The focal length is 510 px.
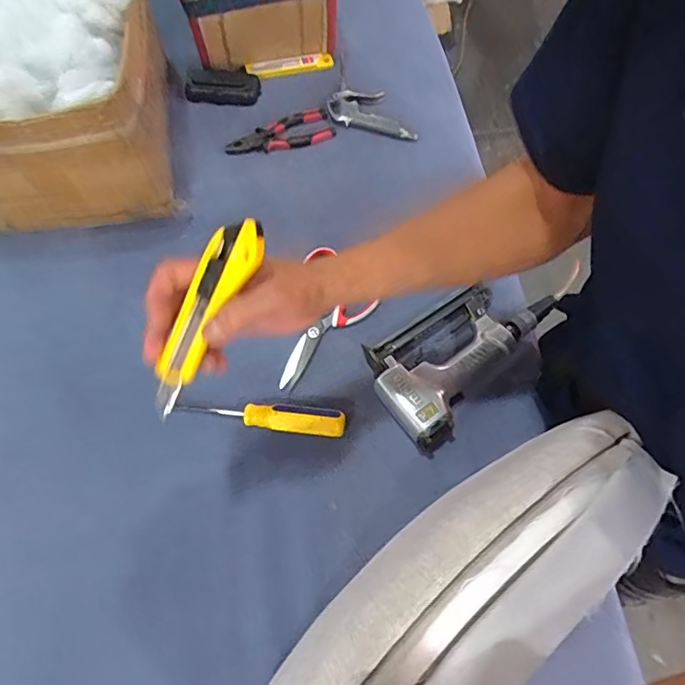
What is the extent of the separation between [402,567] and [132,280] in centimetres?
49.0

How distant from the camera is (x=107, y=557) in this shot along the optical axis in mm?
532

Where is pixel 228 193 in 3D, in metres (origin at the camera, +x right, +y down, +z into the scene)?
(-0.157, -0.205, 0.707)

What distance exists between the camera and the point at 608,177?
0.987 feet

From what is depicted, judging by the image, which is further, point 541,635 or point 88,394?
point 88,394

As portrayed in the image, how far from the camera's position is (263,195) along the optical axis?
72.5cm

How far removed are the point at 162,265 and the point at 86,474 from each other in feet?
1.03

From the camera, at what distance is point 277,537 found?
0.56m

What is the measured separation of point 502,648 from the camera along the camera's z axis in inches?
12.81

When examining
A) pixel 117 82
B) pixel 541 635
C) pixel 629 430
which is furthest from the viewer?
pixel 117 82

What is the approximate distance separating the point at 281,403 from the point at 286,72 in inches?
20.36

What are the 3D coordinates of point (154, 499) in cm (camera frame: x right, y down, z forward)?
(-20.5, 17.1, 55.8)

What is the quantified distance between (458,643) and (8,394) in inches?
20.91

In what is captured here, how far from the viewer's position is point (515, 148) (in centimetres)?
180.2

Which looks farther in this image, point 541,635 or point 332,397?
point 332,397

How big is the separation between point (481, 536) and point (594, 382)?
176 mm

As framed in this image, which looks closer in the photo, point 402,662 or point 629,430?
point 402,662

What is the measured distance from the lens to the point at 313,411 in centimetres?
57.4

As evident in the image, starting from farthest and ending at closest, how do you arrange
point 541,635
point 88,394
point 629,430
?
1. point 88,394
2. point 629,430
3. point 541,635

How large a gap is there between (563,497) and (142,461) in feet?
1.42

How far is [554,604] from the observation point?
1.102 feet

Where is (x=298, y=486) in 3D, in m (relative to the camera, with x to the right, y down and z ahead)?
(-0.049, 0.160, 0.573)

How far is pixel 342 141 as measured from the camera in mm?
744
